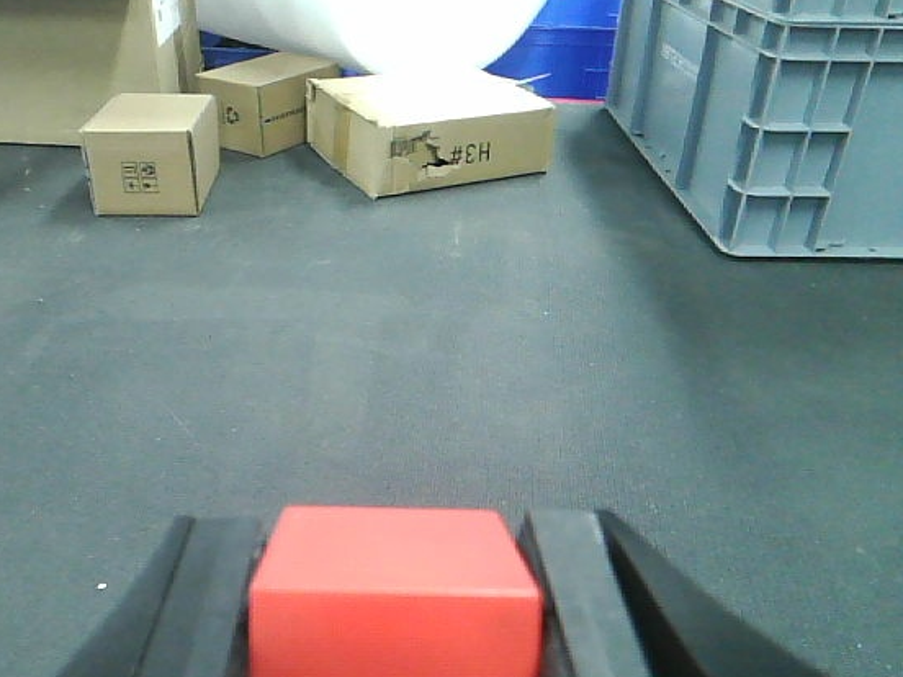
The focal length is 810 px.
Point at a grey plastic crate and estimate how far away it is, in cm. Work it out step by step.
Location: (769, 121)
Edges: (755, 256), (758, 15)
Apparent size = sqrt((758 - 755)^2 + (256 - 15)^2) = 241 px
True size ≈ 21.6 cm
Depth = focal length * true size / apparent size = 810 * 21.6 / 241 = 72.6 cm
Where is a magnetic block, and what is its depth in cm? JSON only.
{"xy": [395, 635], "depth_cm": 9.0}
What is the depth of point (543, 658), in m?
0.090
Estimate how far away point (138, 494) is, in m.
0.508
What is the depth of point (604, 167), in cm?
102.4
